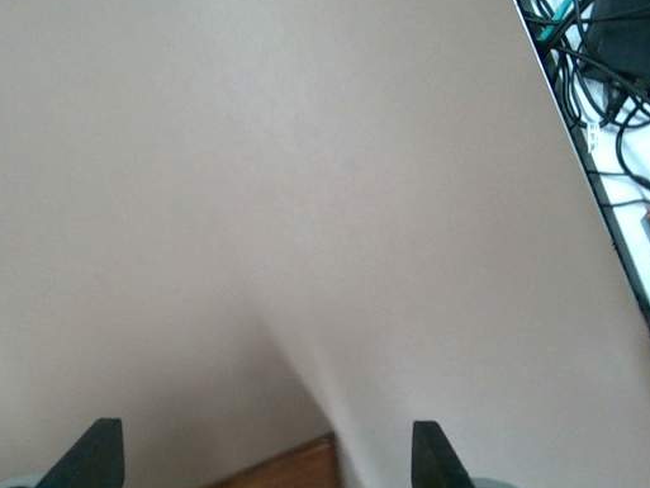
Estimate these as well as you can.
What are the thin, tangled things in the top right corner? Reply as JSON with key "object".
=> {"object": "black cables"}
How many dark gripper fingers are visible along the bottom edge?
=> There are two dark gripper fingers.
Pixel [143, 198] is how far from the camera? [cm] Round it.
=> 51
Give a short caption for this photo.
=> Plain beige surface beside clutter
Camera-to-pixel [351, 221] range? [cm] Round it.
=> 53
